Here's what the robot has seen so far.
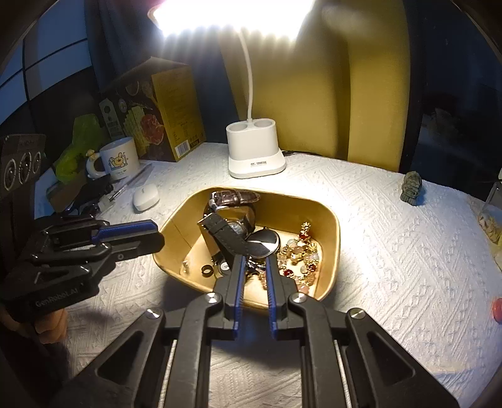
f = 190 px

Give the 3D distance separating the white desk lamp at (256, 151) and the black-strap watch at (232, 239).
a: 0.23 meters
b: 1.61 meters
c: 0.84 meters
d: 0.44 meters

a

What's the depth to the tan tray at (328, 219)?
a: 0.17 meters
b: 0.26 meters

a

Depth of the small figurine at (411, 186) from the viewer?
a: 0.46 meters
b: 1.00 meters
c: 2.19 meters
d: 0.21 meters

d

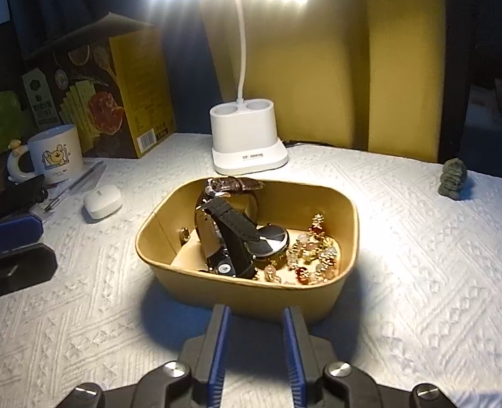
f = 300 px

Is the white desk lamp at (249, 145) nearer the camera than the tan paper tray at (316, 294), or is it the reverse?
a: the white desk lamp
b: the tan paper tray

b

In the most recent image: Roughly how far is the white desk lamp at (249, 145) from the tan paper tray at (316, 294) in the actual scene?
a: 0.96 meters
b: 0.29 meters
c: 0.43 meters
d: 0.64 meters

b

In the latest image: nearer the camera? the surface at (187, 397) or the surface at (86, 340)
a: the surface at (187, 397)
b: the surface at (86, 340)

a

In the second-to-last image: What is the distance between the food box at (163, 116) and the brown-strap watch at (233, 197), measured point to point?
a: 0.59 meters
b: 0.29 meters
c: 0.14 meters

b

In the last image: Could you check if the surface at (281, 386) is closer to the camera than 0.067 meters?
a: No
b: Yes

a

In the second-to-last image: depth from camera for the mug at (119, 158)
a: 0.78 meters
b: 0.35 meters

b

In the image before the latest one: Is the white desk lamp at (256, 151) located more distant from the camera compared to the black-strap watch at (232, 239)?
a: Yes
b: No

a

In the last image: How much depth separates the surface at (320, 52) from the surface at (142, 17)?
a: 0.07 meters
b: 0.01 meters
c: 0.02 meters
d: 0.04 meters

a

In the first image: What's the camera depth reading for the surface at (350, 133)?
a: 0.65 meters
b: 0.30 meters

b

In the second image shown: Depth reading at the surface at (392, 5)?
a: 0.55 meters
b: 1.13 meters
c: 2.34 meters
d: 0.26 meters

d

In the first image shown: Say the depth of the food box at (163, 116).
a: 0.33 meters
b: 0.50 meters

a

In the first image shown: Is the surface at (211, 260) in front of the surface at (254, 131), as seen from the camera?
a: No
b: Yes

b

